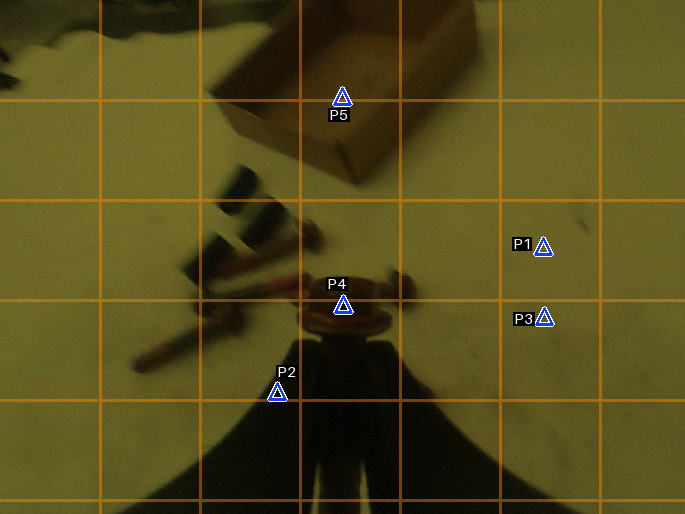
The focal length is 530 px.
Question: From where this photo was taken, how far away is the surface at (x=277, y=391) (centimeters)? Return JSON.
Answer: {"estimate_cm": 9.2}

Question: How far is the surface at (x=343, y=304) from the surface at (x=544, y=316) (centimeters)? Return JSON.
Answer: {"estimate_cm": 18.7}

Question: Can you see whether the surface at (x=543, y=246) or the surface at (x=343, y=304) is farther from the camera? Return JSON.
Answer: {"estimate": "surface at (x=543, y=246)"}

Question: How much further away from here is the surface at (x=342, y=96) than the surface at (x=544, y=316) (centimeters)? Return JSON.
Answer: {"estimate_cm": 16.8}

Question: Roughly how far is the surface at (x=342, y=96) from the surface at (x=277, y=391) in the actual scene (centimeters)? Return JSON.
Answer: {"estimate_cm": 37.7}

